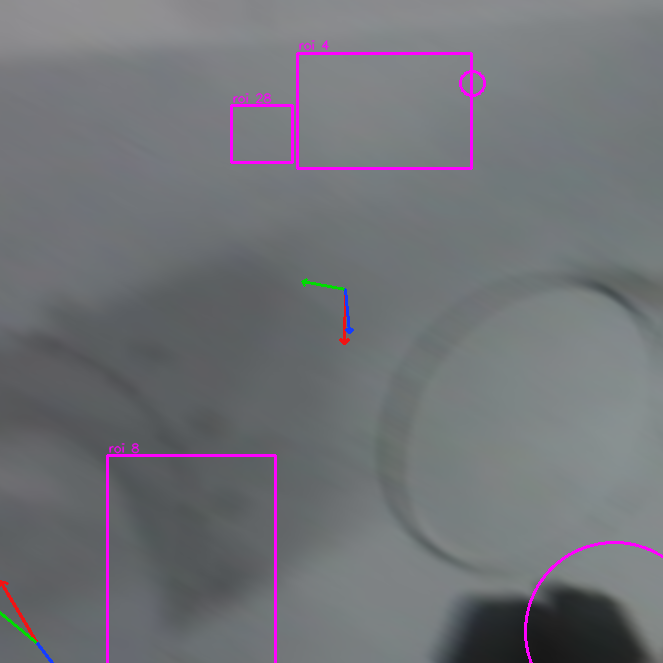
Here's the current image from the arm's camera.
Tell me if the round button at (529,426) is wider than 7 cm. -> No.
